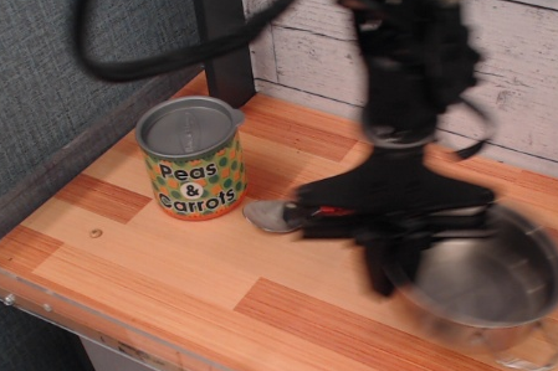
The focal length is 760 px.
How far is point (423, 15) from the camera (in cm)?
28.3
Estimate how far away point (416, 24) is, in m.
0.284
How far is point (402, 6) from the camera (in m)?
0.269
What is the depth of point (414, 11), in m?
0.277
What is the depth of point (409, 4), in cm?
27.2
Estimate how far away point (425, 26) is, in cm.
29.0
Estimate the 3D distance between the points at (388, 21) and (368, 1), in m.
0.025
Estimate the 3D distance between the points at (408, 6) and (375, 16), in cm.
1.4
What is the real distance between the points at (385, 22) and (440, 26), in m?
0.024
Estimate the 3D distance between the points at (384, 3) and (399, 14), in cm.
1.3
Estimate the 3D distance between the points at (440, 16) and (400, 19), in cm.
2.7
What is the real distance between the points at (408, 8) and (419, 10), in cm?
0.8
